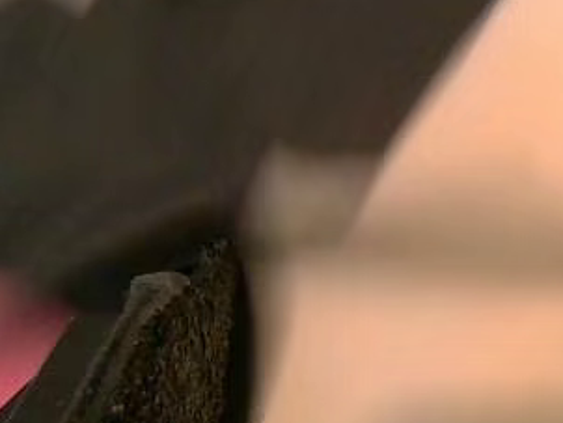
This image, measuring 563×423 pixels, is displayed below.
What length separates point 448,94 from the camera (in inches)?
4.07

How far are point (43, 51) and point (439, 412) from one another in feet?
0.28

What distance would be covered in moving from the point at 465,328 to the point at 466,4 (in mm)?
50

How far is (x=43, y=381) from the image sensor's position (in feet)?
0.24

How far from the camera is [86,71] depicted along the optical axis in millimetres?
124

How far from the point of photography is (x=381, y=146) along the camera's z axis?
0.10 metres

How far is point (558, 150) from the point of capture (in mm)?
96

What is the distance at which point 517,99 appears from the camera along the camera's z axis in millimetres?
100

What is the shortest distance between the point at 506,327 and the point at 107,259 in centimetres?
5.4

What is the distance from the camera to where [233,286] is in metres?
0.10

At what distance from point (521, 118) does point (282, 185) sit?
1.33 inches

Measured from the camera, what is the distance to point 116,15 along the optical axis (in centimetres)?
12.8

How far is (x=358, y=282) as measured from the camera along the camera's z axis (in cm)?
10.2

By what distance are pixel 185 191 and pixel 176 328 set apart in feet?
0.09

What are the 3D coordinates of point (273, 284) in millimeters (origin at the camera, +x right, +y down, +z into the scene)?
(-1, 10, 101)

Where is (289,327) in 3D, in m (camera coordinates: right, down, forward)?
(0.001, 0.015, 0.101)

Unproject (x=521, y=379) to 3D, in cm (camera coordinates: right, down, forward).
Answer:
(3.1, 2.2, 9.5)
